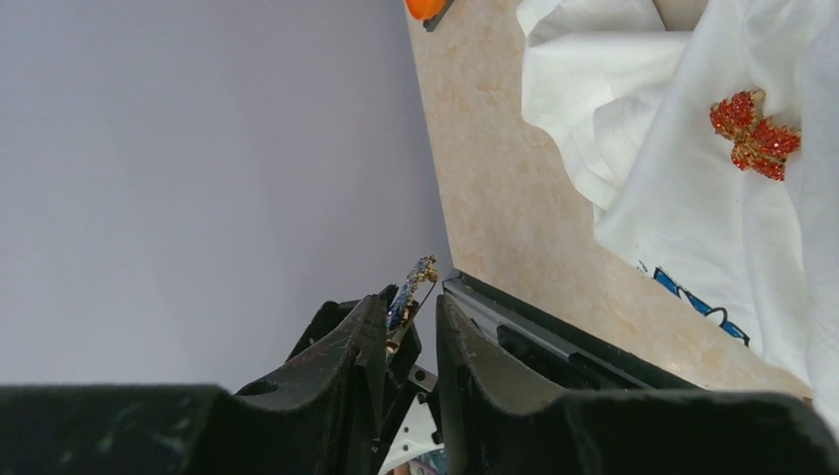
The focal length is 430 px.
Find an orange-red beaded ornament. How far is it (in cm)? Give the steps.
Position in the image: (764, 141)
Endpoints: (724, 100), (784, 167)
Apparent span = sqrt((784 - 724)^2 + (167 - 100)^2) = 90 px
True span ≈ 4.0 cm
Distance = focal length * true span / apparent span = 430 * 4.0 / 90 = 19.1 cm
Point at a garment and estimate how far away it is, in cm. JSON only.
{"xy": [703, 223], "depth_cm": 24.0}
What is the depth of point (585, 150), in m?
0.327
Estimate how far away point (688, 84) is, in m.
0.206
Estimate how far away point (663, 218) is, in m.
0.253
